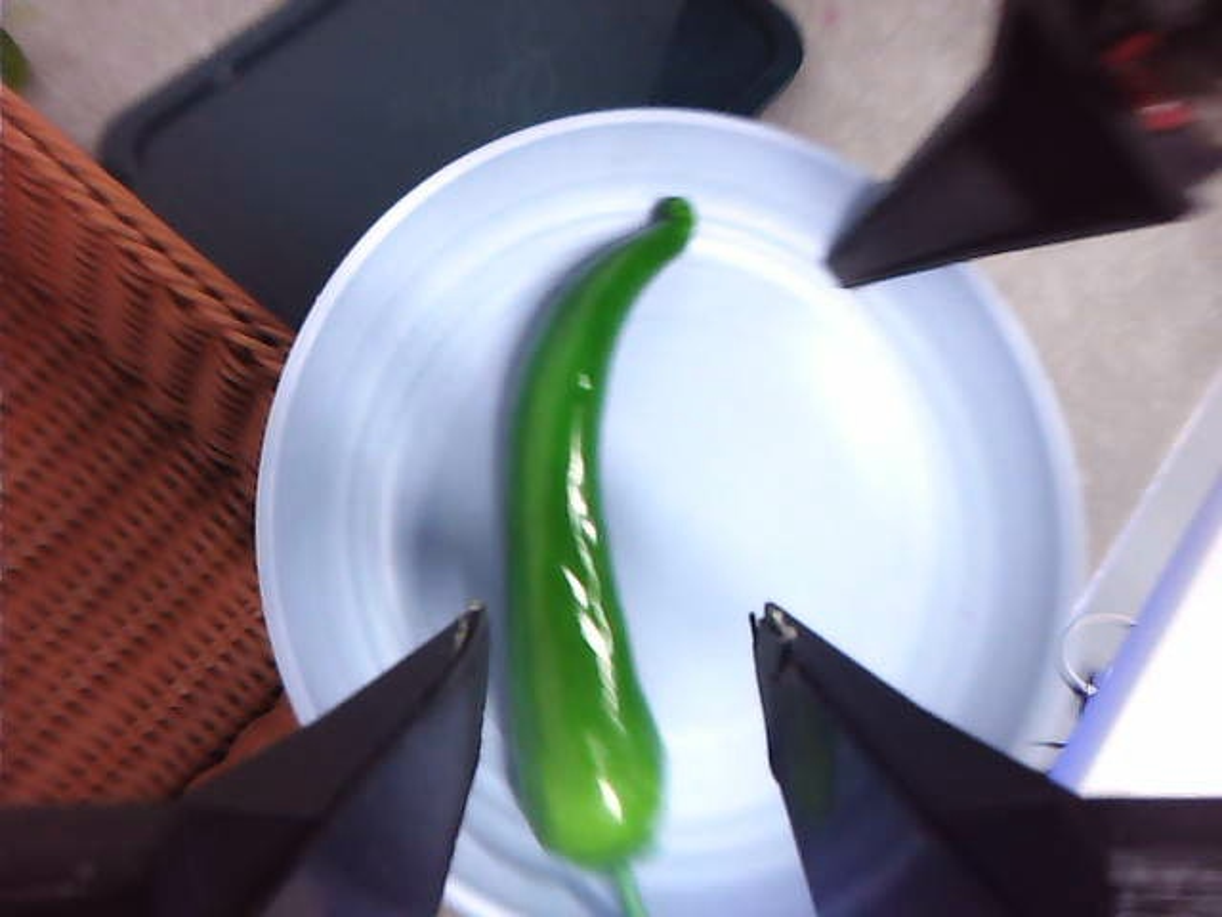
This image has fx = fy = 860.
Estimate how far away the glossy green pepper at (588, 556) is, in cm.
20.8
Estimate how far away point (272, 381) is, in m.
0.259
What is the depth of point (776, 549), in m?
0.237
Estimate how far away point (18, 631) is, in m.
0.268
